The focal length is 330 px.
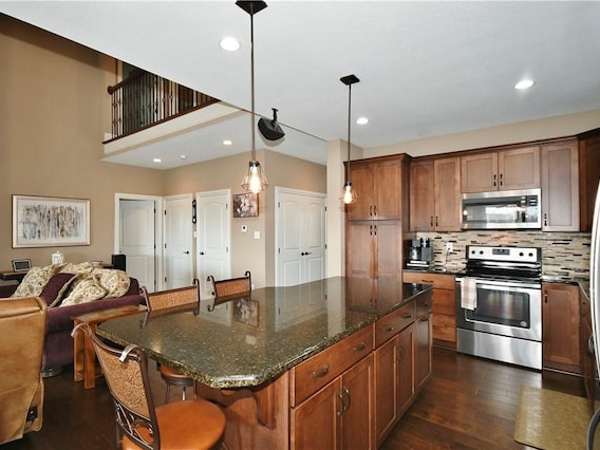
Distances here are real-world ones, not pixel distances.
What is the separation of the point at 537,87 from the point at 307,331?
298 centimetres

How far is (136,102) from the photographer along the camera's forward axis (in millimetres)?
5518

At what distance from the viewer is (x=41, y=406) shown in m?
2.22

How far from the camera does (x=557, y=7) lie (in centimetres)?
186

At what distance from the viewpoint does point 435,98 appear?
3.14m

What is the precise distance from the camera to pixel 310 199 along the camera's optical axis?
607 centimetres

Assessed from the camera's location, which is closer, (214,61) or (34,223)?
(214,61)

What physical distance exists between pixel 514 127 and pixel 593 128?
2.29 feet

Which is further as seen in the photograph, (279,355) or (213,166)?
(213,166)

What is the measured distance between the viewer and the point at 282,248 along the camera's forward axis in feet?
17.9

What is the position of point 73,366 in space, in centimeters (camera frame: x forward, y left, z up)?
(334, 235, -146)

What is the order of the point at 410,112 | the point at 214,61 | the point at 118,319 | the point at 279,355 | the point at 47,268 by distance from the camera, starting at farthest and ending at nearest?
1. the point at 47,268
2. the point at 410,112
3. the point at 214,61
4. the point at 118,319
5. the point at 279,355

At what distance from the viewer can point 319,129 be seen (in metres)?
4.09

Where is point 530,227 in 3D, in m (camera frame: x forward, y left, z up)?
(3.60, -2.51, -0.03)

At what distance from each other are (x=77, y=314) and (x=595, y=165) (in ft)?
17.0

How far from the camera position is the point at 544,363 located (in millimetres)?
3334

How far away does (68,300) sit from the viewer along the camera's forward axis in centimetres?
324

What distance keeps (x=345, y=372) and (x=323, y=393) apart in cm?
20

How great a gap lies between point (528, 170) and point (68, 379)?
517cm

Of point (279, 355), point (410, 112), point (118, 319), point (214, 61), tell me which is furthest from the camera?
point (410, 112)

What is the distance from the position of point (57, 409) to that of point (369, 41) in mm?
3601

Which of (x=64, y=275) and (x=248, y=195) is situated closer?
(x=64, y=275)

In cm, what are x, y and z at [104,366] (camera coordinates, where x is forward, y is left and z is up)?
(124, 75, -54)
